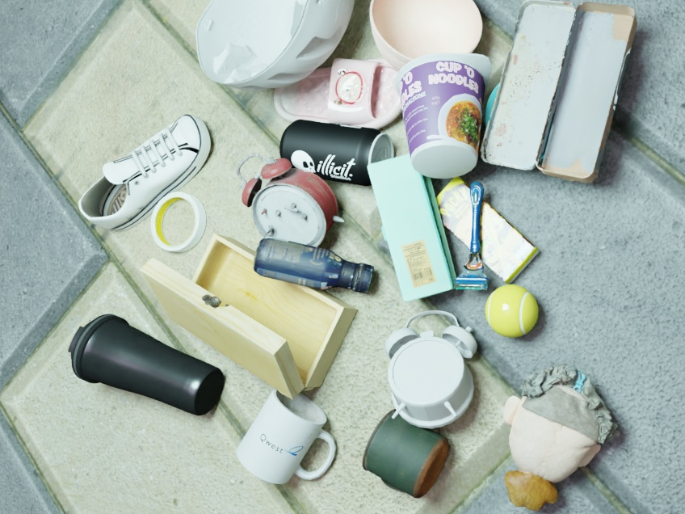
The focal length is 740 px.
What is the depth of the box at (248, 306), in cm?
103.1
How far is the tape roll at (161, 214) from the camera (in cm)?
116.3
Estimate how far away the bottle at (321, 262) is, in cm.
101.0
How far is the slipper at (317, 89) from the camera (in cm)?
106.5
